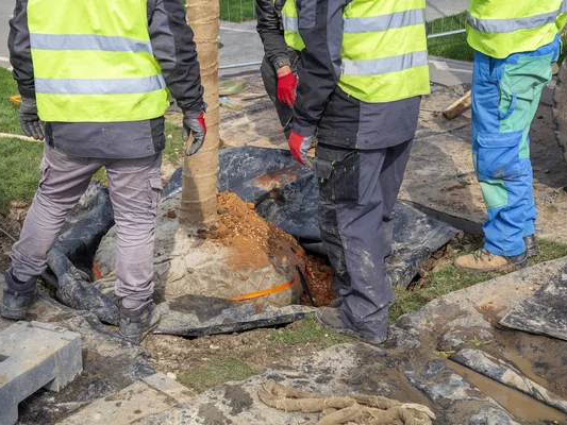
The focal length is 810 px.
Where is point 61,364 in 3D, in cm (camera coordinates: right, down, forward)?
(-91, 63, 332)

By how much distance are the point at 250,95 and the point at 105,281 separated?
408cm

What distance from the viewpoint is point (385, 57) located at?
3619 mm

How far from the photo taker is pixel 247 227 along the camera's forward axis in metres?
4.73

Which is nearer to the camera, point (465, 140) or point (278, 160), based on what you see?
point (278, 160)

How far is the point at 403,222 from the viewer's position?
4.99 metres

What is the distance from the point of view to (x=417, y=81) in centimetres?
377

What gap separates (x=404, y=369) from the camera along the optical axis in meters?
3.66

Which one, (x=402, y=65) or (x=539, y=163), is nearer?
(x=402, y=65)

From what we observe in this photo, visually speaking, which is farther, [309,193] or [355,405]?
[309,193]

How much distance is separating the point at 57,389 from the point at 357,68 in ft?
6.16

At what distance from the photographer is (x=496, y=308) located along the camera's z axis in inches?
167

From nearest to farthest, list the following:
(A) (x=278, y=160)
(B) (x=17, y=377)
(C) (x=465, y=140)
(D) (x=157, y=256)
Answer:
(B) (x=17, y=377) → (D) (x=157, y=256) → (A) (x=278, y=160) → (C) (x=465, y=140)

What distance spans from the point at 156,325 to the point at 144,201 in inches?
26.6

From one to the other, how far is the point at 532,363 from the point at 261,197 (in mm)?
2117

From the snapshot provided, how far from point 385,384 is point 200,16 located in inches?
82.2

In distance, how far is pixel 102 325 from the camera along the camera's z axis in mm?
3929

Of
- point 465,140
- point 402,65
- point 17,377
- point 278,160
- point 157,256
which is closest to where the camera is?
point 17,377

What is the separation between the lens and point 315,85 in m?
3.62

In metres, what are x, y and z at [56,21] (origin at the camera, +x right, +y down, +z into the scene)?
(-0.93, -0.78, 3.32)

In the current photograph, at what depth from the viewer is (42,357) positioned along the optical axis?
3211 mm

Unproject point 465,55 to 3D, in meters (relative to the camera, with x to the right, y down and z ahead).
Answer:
(2.14, -1.84, 9.61)

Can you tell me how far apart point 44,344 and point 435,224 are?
8.35 feet
